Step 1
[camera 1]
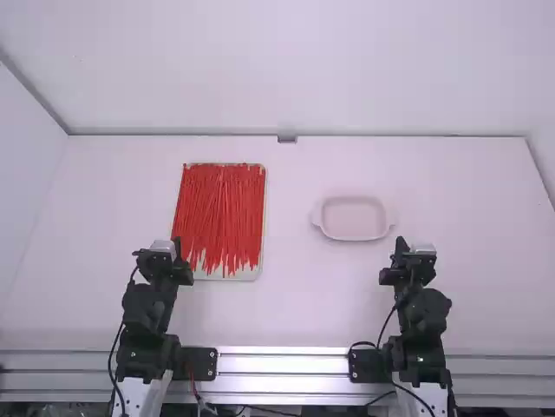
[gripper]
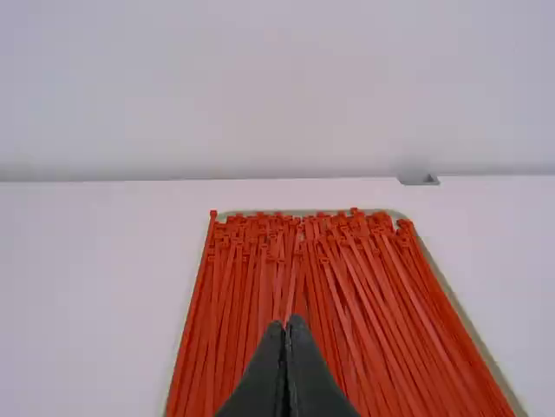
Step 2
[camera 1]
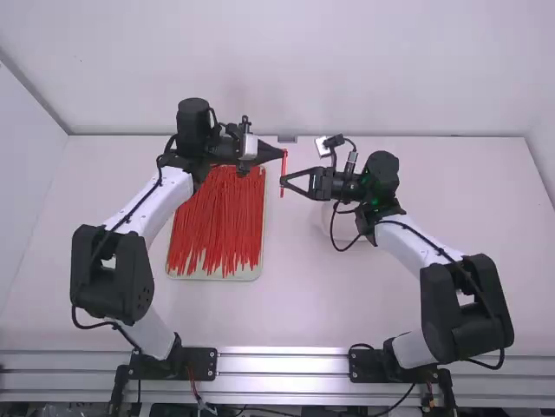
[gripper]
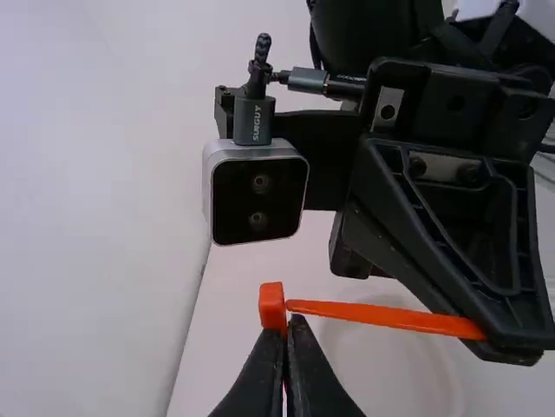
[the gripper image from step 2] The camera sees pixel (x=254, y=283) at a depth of 670 mm.
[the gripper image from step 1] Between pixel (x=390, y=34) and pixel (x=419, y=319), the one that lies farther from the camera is pixel (x=390, y=34).
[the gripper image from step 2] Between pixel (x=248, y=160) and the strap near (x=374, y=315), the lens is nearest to the strap near (x=374, y=315).
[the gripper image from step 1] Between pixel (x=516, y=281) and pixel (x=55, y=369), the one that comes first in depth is pixel (x=55, y=369).
